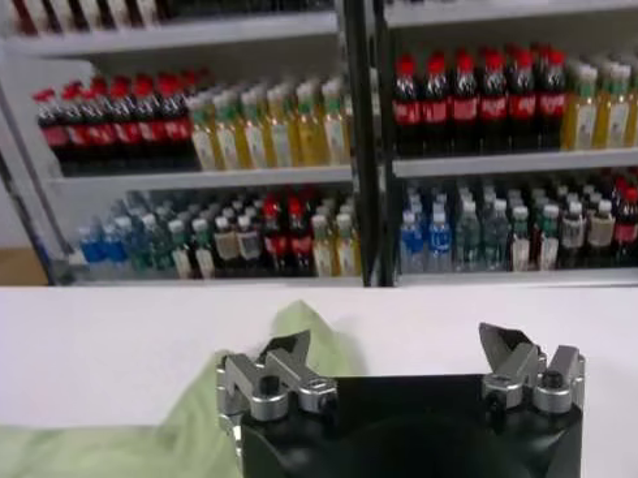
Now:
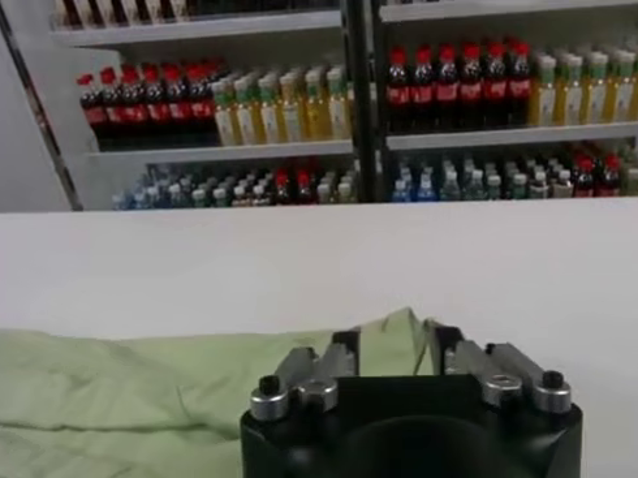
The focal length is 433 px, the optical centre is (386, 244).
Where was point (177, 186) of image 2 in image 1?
[152, 217]
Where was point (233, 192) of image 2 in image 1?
[215, 223]
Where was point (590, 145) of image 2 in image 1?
[636, 171]
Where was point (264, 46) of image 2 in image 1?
[254, 55]
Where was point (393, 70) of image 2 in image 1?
[401, 84]
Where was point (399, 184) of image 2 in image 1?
[407, 215]
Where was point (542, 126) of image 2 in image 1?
[579, 150]
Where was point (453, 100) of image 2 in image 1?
[472, 119]
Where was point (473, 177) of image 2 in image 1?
[495, 209]
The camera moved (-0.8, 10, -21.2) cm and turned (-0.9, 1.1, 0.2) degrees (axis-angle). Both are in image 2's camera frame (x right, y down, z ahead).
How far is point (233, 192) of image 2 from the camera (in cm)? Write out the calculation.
Match in image 1: (215, 223)
Lens distortion: small
Without the rotation = (215, 223) rotated by (0.9, -1.1, -0.2) degrees = (205, 217)
Parallax in x = 205 - 233 = -28 px
Pixels from centre = 205 - 386 = -181 px
Depth = (focal length * move right - pixels from centre * move ahead) / parallax = (433 * (-0.8) - (-181) * (-21.2)) / (-28) = (-346.4 - 3837.2) / (-28) = -4183.6 / (-28) = 149.4 cm
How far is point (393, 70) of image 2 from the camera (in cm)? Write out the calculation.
Match in image 1: (401, 84)
Lens distortion: small
Without the rotation = (401, 84) rotated by (0.9, -1.1, -0.2) degrees = (392, 76)
Parallax in y = 76 - 70 = 6 px, too small to triangulate
Depth ≈ 127.1 cm
